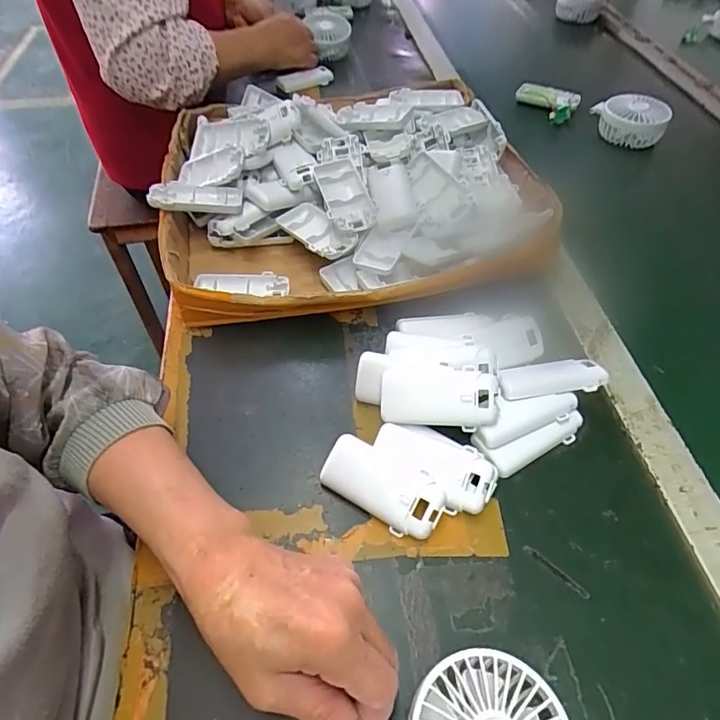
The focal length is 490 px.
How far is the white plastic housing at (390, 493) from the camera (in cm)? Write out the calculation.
Edges: (326, 460), (439, 520)
Real size ≈ 9.8 cm
Apparent size = √((439 − 326)² + (520 − 460)²) = 128 px
Distance from the camera = focal length × real size ÷ apparent size = 490 × 9.8 ÷ 128 = 37.5 cm
